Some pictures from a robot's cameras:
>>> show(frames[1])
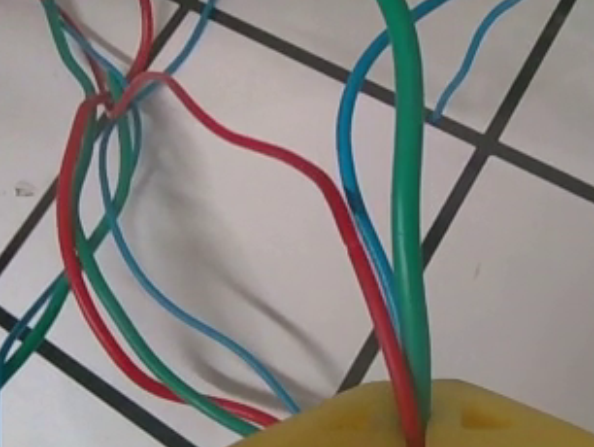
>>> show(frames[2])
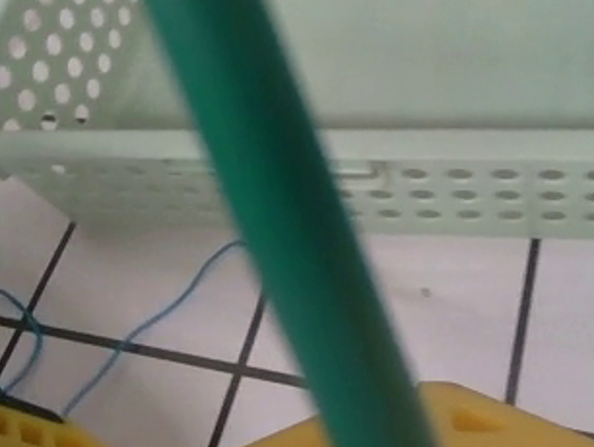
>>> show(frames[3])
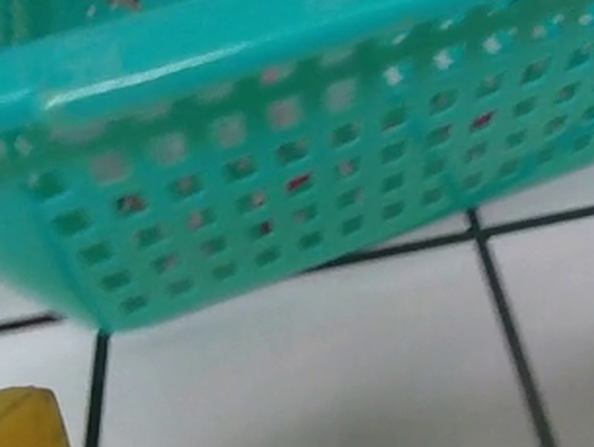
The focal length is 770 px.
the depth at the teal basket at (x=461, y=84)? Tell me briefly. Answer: 147 mm.
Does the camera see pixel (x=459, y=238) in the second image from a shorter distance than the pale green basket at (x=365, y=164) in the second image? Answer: nope
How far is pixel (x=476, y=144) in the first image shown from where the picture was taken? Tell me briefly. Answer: Depth: 191 mm.
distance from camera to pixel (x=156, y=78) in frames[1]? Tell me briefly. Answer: Maybe 221 mm.
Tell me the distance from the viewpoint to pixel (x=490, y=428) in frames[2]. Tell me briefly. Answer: Looks like 78 mm.
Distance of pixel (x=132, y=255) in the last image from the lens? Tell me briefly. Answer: Looks like 166 mm.
